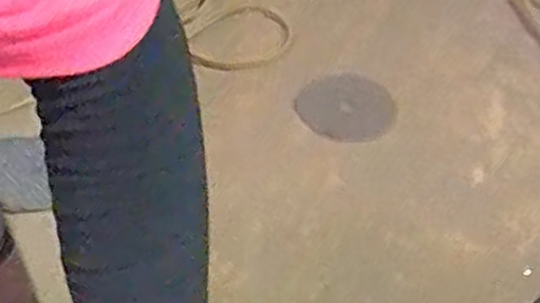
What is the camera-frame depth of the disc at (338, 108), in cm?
77.8
